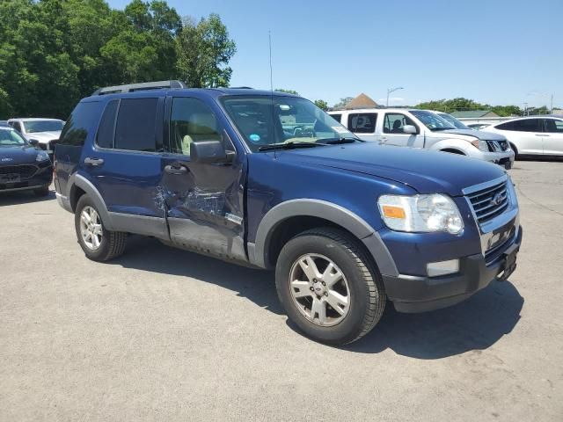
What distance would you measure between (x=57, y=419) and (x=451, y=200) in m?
2.63

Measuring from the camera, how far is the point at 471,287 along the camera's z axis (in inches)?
114

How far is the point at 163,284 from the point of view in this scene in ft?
14.9

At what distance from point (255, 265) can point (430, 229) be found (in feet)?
4.85

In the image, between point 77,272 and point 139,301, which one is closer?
point 139,301

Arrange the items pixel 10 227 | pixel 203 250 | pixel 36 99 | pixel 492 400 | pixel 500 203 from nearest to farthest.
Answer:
pixel 492 400 → pixel 500 203 → pixel 203 250 → pixel 10 227 → pixel 36 99

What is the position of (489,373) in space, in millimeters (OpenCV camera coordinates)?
(1307, 1019, 2865)

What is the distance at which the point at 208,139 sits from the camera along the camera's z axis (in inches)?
154

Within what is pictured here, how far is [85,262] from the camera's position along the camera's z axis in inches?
208

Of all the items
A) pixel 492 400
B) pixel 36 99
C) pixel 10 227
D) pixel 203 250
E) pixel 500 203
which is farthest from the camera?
pixel 36 99

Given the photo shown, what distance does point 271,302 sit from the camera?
4035 millimetres

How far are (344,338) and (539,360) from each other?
1.27 meters

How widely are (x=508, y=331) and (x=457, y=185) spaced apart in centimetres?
128

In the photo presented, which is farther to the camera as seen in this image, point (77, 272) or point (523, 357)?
point (77, 272)

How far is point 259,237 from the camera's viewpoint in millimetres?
3500

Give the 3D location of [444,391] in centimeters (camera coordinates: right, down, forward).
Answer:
(96, 107, 270)

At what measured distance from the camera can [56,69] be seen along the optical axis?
30672mm

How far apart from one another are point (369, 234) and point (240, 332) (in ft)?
4.31

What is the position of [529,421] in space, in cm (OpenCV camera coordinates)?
(130, 111, 240)

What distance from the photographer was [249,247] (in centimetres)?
362

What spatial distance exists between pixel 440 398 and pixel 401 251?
872 millimetres

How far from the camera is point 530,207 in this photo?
25.6 ft

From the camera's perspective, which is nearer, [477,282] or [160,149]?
[477,282]
